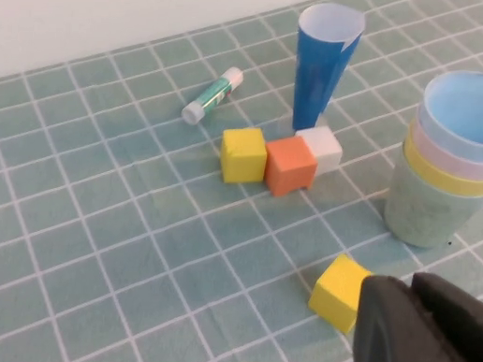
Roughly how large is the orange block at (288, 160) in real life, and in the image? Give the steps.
True size ≈ 4.7 cm
Edge pixels: (283, 139), (296, 189)
Apparent size = √((296 - 283)² + (189 - 139)²) = 52 px
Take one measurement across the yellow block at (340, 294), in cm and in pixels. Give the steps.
True size ≈ 4.9 cm
Edge pixels: (324, 318), (361, 266)
Apparent size = √((361 - 324)² + (318 - 266)²) = 64 px
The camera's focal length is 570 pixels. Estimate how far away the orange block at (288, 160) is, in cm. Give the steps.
Depth = focal length · true size / apparent size = 570 · 4.7 / 52 = 51.5 cm
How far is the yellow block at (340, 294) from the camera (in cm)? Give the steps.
Depth = focal length · true size / apparent size = 570 · 4.9 / 64 = 43.6 cm
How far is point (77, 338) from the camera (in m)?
0.434
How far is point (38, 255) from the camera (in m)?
0.484
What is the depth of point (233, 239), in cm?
49.3
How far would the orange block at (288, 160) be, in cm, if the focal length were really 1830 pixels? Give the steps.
Depth = focal length · true size / apparent size = 1830 · 4.7 / 52 = 165.4 cm
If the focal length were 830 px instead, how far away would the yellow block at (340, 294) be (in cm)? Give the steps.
Depth = focal length · true size / apparent size = 830 · 4.9 / 64 = 63.5 cm
